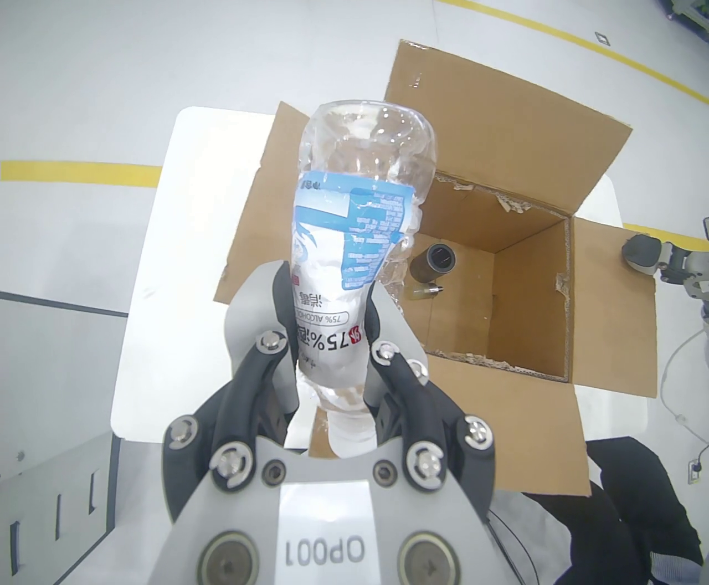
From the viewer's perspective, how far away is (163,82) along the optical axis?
1.173 metres

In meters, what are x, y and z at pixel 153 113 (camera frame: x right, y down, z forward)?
(-0.826, -0.785, 1.134)

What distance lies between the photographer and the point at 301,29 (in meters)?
1.341

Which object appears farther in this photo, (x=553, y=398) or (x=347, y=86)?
(x=347, y=86)

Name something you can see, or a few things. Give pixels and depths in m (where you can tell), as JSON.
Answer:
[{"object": "box", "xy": [499, 138], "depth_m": 0.308}, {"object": "bottle", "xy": [355, 220]}, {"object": "white counter", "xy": [165, 250], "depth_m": 0.437}]

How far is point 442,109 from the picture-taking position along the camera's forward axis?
11.67 inches

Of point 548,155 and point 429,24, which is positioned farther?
point 429,24

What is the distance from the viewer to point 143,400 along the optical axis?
387mm

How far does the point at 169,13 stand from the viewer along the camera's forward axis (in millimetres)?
1254

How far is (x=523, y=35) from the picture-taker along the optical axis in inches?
62.44

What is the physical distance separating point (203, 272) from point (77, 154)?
3.962ft

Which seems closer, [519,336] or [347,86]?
[519,336]

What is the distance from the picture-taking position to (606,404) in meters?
0.480

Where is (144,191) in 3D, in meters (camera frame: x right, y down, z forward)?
(-0.791, -0.399, 1.058)

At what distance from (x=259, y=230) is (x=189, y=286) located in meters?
0.247

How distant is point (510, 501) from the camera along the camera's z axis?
39.90 inches

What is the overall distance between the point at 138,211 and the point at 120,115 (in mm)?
498

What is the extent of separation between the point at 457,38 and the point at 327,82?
92.0 cm
